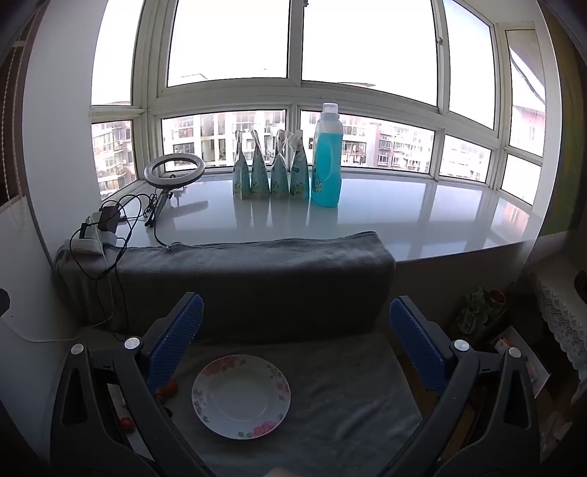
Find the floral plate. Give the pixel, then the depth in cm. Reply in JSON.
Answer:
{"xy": [241, 396], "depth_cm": 33.1}

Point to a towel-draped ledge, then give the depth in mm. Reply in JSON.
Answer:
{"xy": [257, 257], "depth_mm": 419}

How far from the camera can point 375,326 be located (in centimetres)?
50.3

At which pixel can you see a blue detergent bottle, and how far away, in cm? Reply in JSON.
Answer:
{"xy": [327, 161], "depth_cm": 62.5}

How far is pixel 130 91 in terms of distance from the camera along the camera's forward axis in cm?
71.2

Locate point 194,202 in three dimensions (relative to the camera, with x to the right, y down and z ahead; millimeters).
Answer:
(-324, -94, 680)

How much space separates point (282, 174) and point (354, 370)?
1.940 ft

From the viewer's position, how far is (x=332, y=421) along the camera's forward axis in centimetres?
29.1

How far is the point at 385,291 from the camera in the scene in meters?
0.43

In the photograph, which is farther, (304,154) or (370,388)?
(304,154)

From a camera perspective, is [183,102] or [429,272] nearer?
[429,272]

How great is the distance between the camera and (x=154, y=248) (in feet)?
1.39

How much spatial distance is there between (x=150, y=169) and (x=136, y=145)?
27.2 cm

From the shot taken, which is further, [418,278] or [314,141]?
[314,141]

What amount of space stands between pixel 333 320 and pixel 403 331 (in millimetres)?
386

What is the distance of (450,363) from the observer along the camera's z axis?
0.197ft

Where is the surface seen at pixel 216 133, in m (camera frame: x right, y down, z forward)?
(-0.386, -0.488, 0.998)

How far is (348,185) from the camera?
2.916ft

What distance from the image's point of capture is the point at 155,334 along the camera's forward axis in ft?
0.24

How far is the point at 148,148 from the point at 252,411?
1.14 meters
